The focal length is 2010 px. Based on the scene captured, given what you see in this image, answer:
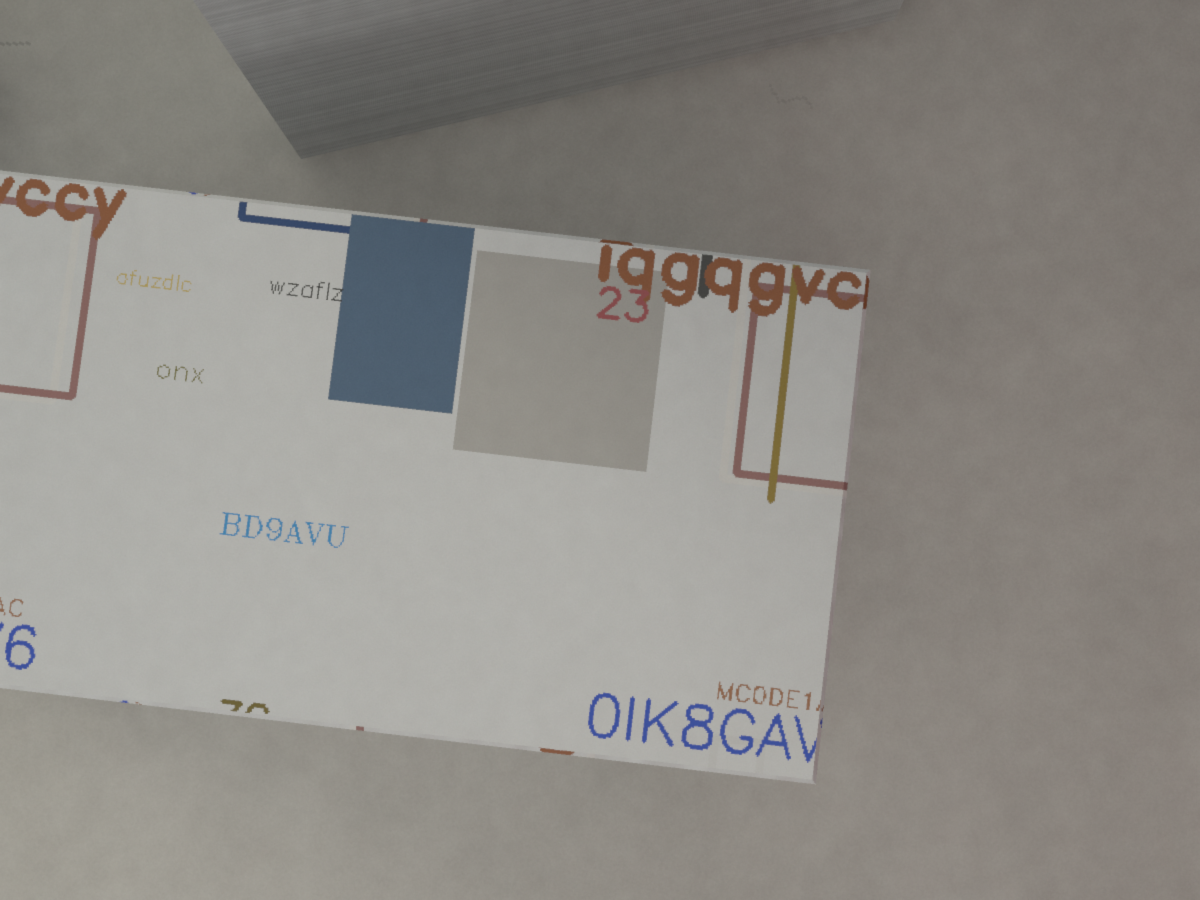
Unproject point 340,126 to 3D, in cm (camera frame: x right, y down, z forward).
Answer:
(-5.7, -7.1, 44.2)

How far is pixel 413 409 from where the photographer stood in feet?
1.205

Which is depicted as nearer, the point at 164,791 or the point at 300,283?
the point at 300,283

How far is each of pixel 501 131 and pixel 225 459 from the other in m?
0.132

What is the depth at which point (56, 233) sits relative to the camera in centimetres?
37.0

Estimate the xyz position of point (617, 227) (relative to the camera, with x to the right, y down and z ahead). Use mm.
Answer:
(4, -51, 463)

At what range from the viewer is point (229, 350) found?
1.209 ft

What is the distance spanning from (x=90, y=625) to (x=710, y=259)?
0.131 meters

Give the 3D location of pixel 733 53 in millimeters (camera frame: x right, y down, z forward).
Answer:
(31, -91, 459)

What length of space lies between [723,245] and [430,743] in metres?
0.132

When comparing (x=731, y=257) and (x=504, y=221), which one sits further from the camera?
(x=504, y=221)

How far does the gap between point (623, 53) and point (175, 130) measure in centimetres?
10.8

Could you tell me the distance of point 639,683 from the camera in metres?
0.363

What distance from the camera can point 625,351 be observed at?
0.368 meters

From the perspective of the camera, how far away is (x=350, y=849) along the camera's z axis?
1.481 ft

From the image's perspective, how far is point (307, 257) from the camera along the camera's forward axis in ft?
1.213

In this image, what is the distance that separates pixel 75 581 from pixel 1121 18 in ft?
0.883

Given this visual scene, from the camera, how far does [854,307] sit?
36.8 centimetres

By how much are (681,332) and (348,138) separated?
0.398 ft

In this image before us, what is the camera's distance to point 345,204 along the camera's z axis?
0.463 metres
